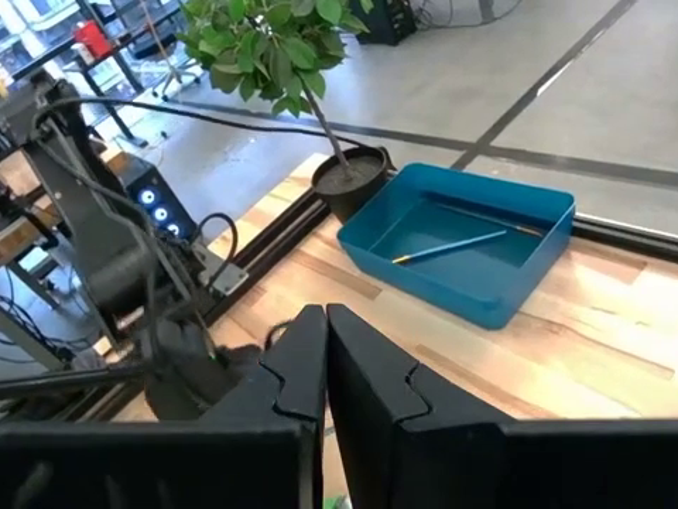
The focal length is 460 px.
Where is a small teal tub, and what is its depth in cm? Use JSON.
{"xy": [439, 207], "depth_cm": 70.9}
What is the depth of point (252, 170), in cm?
298.3
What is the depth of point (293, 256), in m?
0.776
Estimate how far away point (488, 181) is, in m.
0.622
